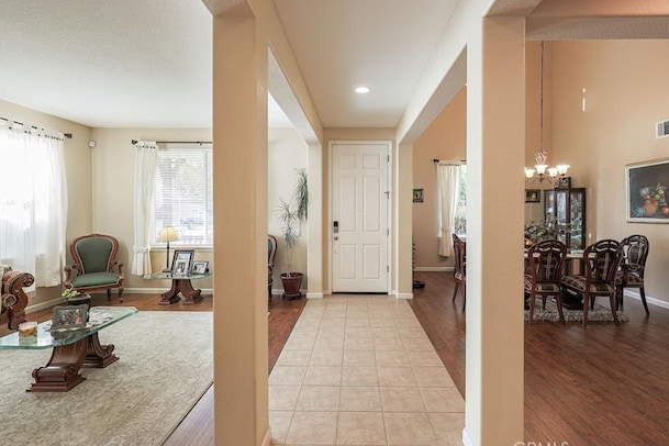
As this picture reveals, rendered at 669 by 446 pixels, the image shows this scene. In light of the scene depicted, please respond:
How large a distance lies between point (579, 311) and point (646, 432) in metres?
2.54

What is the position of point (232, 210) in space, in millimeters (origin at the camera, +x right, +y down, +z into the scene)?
(-503, -62, 1716)

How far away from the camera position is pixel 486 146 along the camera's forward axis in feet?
5.63

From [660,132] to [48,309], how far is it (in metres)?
8.85

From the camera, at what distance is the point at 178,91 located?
3.94 metres

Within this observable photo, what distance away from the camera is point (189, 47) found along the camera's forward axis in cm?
288

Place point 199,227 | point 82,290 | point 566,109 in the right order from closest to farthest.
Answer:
point 82,290
point 199,227
point 566,109

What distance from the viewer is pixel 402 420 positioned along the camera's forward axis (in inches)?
84.6

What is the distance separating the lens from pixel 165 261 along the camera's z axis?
567 cm

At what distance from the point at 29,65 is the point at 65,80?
38 cm

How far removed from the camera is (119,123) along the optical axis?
5.32m

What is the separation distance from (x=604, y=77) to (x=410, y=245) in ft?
14.9

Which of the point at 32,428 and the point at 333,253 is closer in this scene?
the point at 32,428

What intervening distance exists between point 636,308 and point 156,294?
700cm

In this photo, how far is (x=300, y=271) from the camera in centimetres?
574

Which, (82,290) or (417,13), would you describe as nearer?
(417,13)

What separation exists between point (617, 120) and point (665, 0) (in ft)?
16.5

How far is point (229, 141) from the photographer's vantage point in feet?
5.63

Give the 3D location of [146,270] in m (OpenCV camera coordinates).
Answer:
(-3.01, 0.76, 5.57)

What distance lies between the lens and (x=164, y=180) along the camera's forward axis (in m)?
5.62

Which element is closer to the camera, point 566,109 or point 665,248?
point 665,248

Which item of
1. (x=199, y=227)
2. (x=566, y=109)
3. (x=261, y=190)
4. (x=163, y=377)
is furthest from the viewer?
(x=566, y=109)

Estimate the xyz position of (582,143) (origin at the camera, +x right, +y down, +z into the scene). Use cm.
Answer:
(471, -151, 666)
